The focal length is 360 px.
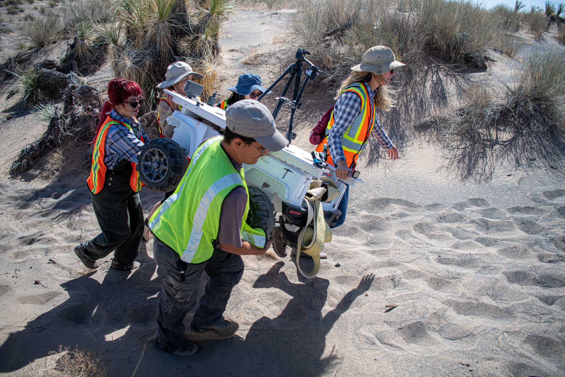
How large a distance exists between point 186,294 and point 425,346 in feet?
6.29

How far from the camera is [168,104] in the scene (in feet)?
12.6

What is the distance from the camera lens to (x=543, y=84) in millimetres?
6426

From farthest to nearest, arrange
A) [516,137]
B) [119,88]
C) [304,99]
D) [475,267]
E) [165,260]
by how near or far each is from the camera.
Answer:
[304,99] > [516,137] > [475,267] > [119,88] > [165,260]

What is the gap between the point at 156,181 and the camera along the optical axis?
9.25 feet

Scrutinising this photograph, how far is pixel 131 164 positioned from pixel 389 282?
2.76m

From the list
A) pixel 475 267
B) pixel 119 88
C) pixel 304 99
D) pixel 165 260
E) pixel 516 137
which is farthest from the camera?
pixel 304 99

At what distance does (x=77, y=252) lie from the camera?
3.64 meters

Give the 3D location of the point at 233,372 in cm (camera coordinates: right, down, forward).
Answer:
(-37, 137, 268)

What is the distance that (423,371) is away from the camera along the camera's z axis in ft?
8.76

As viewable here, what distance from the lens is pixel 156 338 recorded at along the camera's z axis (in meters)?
2.83

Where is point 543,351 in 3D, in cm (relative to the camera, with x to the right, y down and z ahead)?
(201, 125, 277)

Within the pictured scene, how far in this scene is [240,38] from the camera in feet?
34.2

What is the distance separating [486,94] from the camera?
21.8 ft

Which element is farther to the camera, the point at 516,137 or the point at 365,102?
the point at 516,137

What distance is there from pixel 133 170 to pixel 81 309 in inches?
53.1

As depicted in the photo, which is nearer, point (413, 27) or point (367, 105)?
point (367, 105)

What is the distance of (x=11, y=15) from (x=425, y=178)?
57.3 feet

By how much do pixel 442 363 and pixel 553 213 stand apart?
3.13 m

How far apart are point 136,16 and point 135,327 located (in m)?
7.40

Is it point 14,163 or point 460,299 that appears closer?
point 460,299

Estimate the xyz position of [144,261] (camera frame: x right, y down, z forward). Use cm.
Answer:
(-156, 82, 407)

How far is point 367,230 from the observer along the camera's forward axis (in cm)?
461
